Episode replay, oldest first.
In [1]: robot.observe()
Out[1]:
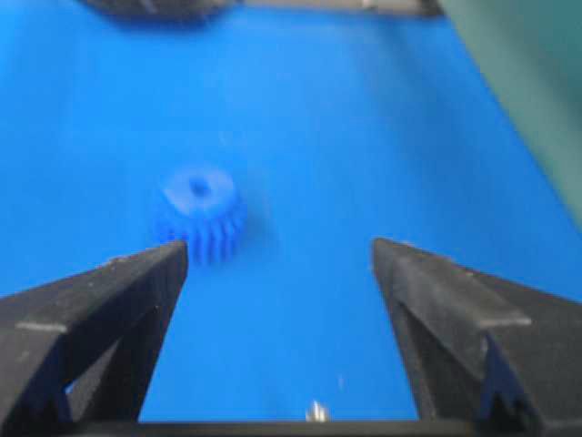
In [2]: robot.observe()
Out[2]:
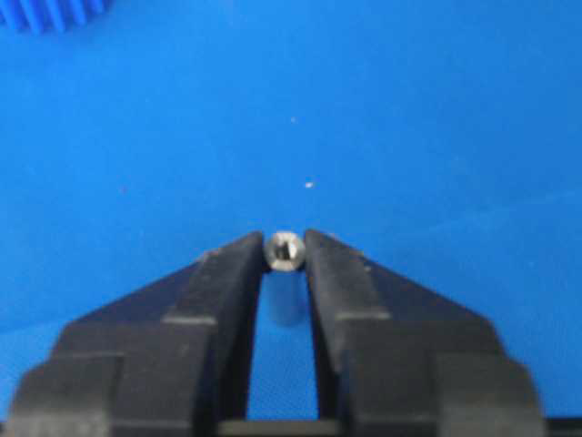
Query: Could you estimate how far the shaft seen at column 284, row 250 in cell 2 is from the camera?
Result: approx. 6.1 inches
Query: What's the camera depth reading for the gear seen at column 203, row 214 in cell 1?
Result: approx. 15.0 inches
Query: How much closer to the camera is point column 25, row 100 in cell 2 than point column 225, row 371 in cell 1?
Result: 4.6 inches
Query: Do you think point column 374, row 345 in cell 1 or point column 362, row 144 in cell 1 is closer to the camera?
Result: point column 374, row 345 in cell 1
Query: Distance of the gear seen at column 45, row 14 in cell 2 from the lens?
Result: approx. 9.6 inches
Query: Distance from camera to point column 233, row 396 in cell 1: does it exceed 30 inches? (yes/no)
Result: no
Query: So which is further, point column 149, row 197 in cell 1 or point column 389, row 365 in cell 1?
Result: point column 149, row 197 in cell 1
